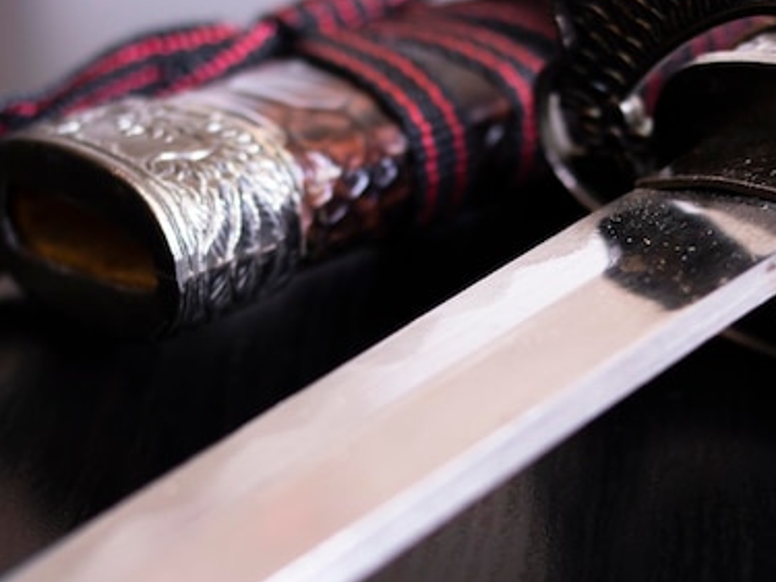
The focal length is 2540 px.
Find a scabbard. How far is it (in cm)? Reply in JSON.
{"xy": [261, 139], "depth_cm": 45.8}
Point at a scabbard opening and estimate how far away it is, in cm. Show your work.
Position in the image: (79, 241)
Edge pixels: (7, 199), (156, 280)
Span in pixels = sqrt((156 - 7)^2 + (280 - 199)^2) = 170 px
Actual span ≈ 3.1 cm
Depth = focal length * actual span / span in pixels = 2540 * 3.1 / 170 = 46.3 cm
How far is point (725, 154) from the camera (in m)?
0.42
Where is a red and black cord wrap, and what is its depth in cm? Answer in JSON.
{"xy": [323, 40], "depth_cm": 50.4}
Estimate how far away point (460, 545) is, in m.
0.41
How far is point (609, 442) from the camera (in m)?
0.44
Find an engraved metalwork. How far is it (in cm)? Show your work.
Position in the image: (201, 193)
Edge pixels: (110, 104), (286, 276)
Span in pixels = sqrt((286 - 110)^2 + (276 - 104)^2) = 246 px
Actual span ≈ 4.3 cm
Depth = focal length * actual span / span in pixels = 2540 * 4.3 / 246 = 44.4 cm
